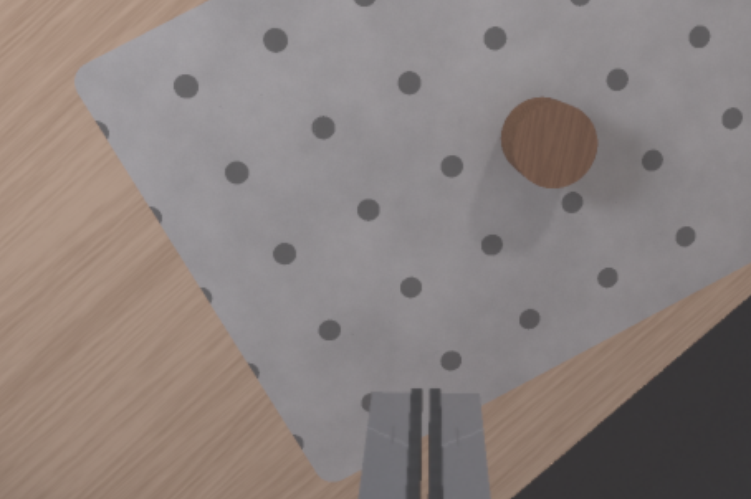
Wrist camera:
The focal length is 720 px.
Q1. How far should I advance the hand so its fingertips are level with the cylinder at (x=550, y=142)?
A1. About 12.1 inches

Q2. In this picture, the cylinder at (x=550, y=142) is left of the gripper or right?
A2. Right

